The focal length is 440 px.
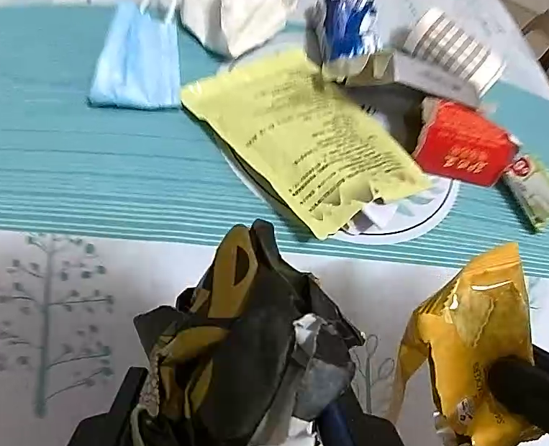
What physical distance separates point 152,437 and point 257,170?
0.203 metres

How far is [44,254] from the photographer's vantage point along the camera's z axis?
0.233 m

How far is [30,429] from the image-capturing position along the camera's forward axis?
0.187m

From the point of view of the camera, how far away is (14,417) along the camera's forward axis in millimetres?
187

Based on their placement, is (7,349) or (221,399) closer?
(221,399)

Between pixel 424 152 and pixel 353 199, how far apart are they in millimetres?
86

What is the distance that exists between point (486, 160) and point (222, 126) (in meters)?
0.202

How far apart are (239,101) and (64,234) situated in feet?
0.487

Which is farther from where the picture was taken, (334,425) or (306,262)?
(306,262)

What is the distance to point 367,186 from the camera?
0.266 metres

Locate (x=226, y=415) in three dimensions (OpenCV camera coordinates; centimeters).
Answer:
(-0.9, 3.6, 7.8)

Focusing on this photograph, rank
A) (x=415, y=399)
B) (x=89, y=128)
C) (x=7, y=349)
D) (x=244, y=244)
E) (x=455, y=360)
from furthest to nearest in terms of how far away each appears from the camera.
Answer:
1. (x=89, y=128)
2. (x=415, y=399)
3. (x=7, y=349)
4. (x=455, y=360)
5. (x=244, y=244)

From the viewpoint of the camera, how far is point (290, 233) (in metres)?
0.276

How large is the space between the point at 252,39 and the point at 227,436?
308mm

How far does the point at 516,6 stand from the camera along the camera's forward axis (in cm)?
202.8

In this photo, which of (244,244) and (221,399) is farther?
(244,244)

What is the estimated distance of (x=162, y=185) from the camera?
0.890 feet

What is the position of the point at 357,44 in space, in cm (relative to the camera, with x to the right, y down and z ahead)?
(7.1, -14.9, 34.4)

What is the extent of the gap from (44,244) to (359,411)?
21.2 centimetres

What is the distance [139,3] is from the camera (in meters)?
0.350

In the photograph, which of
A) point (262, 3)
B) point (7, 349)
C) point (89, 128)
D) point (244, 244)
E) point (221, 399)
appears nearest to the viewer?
point (221, 399)

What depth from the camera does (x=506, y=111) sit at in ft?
1.325

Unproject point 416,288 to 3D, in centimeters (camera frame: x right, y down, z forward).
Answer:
(9.5, 4.1, 28.1)
